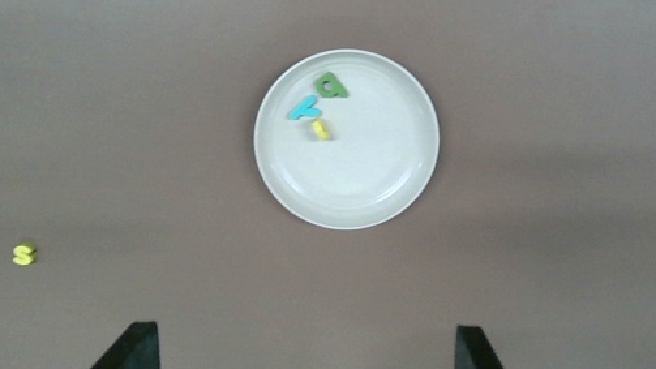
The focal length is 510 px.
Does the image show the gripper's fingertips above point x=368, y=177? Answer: no
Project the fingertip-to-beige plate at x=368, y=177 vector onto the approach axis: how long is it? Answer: around 41.0 cm
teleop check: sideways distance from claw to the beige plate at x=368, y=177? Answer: right by 4.1 cm
